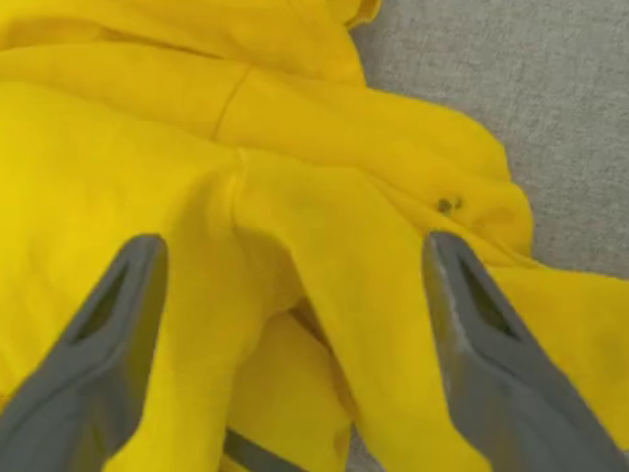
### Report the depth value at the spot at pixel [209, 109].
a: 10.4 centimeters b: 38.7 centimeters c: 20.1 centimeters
c

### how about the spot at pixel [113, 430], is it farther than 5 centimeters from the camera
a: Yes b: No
a

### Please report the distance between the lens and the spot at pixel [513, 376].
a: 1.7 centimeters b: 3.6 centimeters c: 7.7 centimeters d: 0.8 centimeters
c

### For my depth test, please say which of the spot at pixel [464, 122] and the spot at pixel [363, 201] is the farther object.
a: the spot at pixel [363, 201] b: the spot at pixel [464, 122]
b

